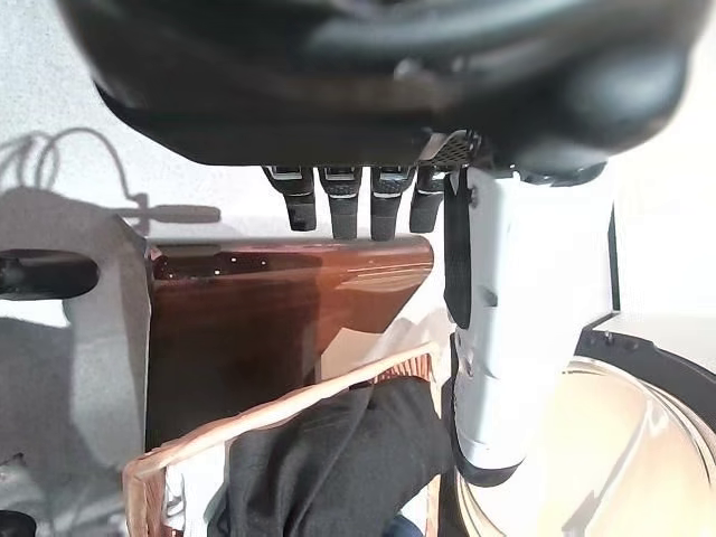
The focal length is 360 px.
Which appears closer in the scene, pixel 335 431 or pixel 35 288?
pixel 335 431

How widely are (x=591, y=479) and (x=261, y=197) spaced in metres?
0.575

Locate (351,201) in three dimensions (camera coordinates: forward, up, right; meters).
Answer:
(0.159, 0.028, -0.007)

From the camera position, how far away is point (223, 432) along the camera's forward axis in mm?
199

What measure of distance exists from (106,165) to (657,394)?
0.724 meters

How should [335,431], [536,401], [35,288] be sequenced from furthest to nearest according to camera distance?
1. [35,288]
2. [335,431]
3. [536,401]

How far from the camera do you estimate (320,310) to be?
320mm

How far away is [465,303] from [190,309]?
0.228 metres

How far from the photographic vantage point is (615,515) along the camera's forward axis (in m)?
0.355

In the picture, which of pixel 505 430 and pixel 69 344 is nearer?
pixel 505 430

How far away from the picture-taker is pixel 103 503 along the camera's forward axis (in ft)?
1.574

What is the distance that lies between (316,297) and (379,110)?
0.263 metres

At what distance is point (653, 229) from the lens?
1.311 meters

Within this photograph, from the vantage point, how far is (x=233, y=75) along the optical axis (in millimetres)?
51

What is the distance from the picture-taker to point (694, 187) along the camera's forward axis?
3.950 feet

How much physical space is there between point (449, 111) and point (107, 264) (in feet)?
1.823

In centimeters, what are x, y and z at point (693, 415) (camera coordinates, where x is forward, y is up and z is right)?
(37.1, -15.7, 34.0)

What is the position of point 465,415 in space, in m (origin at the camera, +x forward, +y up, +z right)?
(0.080, -0.033, 0.022)

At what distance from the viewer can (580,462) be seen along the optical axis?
398 mm

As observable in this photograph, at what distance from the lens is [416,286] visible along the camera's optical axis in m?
0.377

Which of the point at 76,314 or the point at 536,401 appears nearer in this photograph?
the point at 536,401

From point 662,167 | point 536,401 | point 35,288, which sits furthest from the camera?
point 662,167

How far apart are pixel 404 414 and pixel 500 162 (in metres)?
0.258
